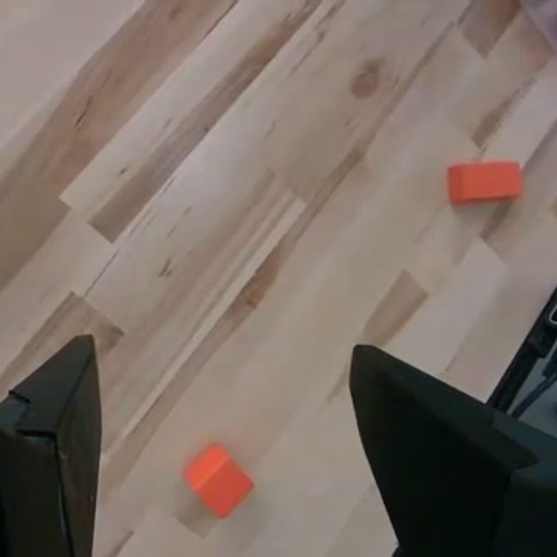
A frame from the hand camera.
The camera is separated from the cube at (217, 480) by 12.6 in.
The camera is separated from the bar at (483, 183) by 15.5 in.
